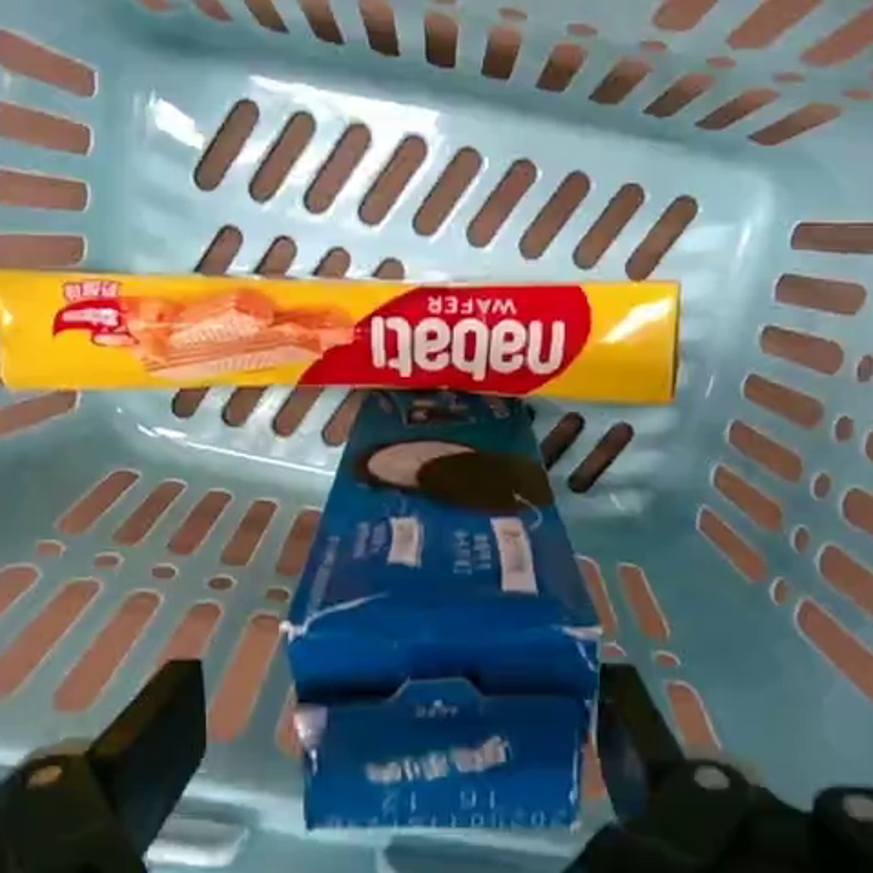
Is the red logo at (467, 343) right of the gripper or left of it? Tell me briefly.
My answer: right.
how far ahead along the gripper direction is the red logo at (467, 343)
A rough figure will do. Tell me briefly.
Looks like 0.05 m.
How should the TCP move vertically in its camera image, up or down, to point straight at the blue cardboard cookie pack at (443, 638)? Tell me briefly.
That's a move up.
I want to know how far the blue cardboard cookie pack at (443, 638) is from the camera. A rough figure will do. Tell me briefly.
About 0.13 m from the camera.
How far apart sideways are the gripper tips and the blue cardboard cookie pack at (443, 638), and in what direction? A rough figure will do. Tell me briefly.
That's 0.01 m to the right.
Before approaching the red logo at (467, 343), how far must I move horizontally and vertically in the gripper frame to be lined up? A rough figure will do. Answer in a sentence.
It's 0.01 m to the right and 0.07 m up in the gripper's frame.
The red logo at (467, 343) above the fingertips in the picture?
Yes.
